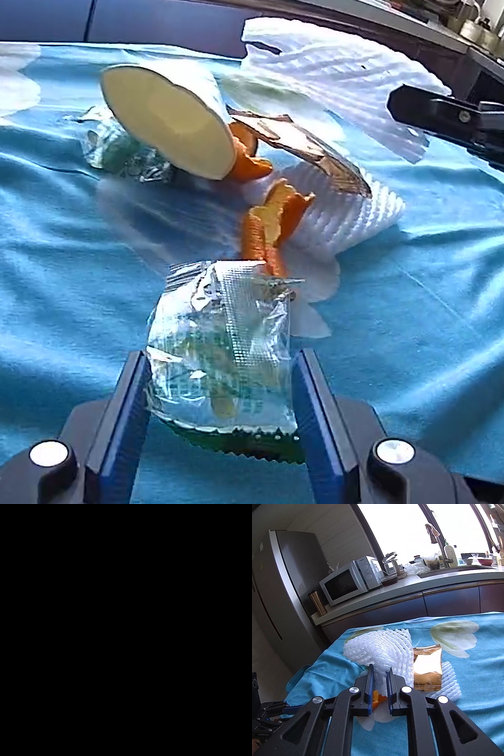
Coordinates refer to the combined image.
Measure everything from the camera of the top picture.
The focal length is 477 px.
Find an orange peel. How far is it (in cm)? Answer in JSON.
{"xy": [272, 224], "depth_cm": 25.2}
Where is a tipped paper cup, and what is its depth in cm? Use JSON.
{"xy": [168, 120], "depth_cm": 25.8}
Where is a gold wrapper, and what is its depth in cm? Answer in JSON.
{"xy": [307, 146], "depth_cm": 29.9}
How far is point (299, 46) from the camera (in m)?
0.199
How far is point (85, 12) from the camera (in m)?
0.604
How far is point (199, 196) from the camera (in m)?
0.283
